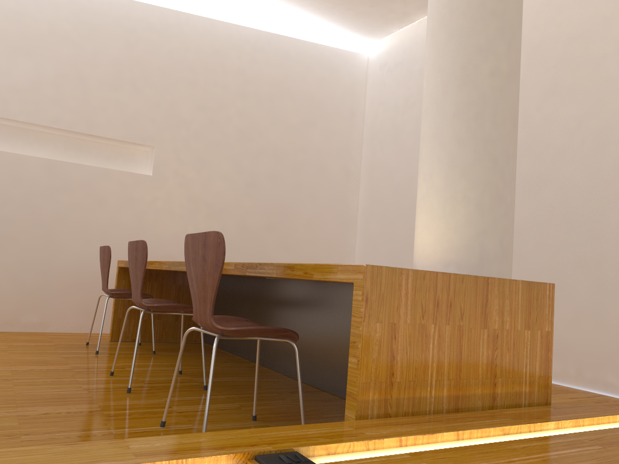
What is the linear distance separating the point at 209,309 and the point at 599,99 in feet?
10.2

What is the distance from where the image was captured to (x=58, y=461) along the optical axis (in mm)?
878

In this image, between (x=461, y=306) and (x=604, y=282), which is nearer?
(x=461, y=306)

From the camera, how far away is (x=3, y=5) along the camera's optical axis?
13.8ft

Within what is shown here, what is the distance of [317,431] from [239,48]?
4.66m

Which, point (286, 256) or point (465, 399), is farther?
point (286, 256)

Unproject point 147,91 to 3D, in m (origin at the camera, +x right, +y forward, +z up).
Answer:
(-1.43, 4.74, 1.24)

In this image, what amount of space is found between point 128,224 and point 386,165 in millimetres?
2580

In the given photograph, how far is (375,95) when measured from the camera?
19.0 feet

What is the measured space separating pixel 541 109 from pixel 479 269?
2287 millimetres

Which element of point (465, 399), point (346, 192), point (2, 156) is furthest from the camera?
point (346, 192)

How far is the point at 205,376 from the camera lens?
8.50 feet

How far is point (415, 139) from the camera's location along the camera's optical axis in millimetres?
5141

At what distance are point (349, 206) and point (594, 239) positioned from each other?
8.92ft

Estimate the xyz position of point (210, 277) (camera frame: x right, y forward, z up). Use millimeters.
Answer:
(-314, 1705, -143)

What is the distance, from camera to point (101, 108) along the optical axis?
4532 millimetres

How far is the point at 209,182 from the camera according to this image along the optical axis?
16.4 ft

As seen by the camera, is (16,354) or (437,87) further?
(16,354)

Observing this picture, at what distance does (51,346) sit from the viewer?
3556 millimetres

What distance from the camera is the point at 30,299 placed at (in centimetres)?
420

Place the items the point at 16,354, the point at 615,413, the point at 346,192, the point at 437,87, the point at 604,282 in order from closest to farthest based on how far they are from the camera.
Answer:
1. the point at 615,413
2. the point at 437,87
3. the point at 16,354
4. the point at 604,282
5. the point at 346,192

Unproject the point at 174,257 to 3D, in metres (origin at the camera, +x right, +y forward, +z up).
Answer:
(-1.21, 4.79, -0.22)

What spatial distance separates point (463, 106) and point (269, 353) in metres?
1.89
